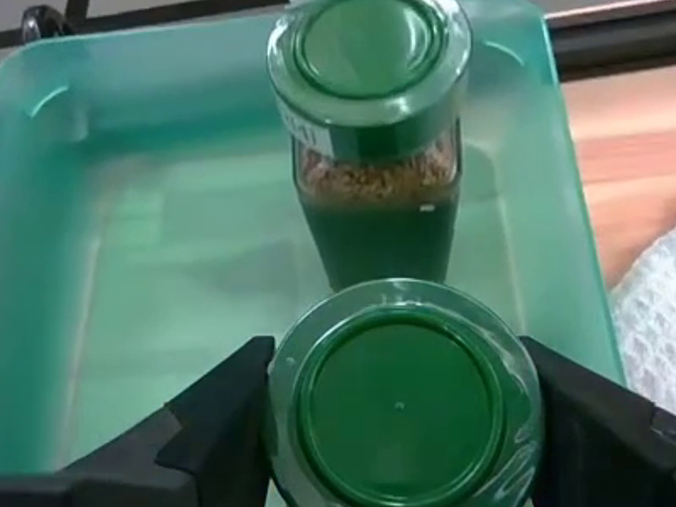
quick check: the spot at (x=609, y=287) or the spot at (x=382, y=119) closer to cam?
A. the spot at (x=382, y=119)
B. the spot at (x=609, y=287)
A.

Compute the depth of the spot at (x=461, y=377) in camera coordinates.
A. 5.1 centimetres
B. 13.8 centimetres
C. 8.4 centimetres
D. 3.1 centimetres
C.

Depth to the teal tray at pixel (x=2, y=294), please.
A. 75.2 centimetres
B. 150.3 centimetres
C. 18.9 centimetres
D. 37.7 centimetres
C.

